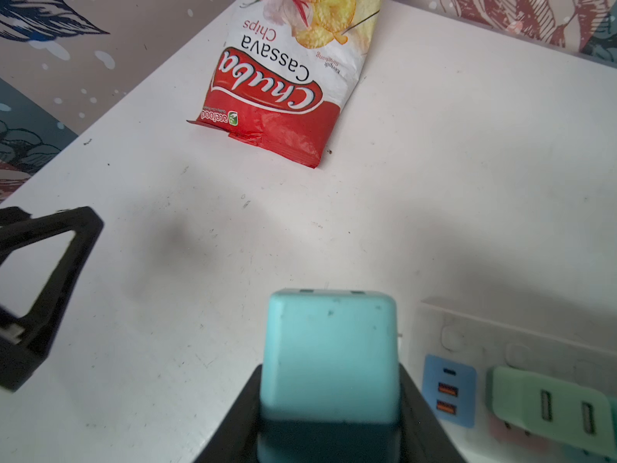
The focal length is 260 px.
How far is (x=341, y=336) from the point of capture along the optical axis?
75 mm

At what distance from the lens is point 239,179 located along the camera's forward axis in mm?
308

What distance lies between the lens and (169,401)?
0.234m

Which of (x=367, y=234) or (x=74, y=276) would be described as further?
(x=367, y=234)

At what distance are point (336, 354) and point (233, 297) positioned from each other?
200 millimetres

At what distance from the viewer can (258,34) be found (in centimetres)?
30.2

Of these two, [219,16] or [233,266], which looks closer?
[233,266]

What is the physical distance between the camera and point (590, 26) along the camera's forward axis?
0.921 ft

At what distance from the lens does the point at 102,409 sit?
0.244 m

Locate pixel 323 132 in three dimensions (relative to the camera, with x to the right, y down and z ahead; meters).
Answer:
(0.018, -0.103, 0.285)

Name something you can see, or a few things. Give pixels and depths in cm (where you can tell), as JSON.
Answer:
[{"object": "strip", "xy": [529, 333]}, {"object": "teal cube plug", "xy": [328, 337], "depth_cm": 7.6}]

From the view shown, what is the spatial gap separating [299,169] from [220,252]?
0.120 metres

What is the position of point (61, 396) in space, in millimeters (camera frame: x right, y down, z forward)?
(-222, 139, 257)

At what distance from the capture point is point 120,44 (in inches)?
17.15

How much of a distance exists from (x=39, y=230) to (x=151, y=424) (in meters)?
0.173

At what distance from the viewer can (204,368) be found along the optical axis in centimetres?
23.8

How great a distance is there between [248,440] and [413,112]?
12.57 inches

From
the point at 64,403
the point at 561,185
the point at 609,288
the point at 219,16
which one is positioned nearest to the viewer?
the point at 609,288
